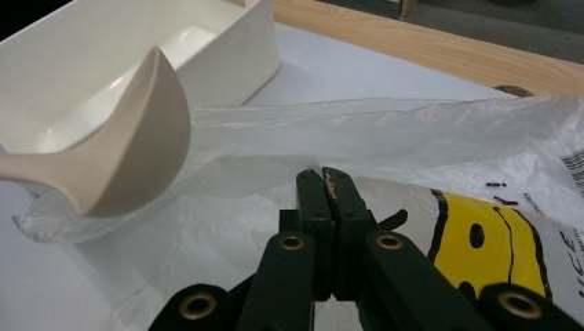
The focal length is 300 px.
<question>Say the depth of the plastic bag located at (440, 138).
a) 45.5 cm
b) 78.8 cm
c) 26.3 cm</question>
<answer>c) 26.3 cm</answer>
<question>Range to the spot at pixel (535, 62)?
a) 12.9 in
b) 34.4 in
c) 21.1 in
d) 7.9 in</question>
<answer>a) 12.9 in</answer>
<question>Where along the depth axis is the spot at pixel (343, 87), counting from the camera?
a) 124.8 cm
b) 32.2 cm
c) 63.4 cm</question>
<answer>b) 32.2 cm</answer>
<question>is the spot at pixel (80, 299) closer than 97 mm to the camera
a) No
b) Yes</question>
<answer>a) No</answer>
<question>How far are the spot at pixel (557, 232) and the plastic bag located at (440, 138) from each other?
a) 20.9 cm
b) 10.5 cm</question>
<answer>b) 10.5 cm</answer>
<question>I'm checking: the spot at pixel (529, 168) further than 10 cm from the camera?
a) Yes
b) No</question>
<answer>a) Yes</answer>
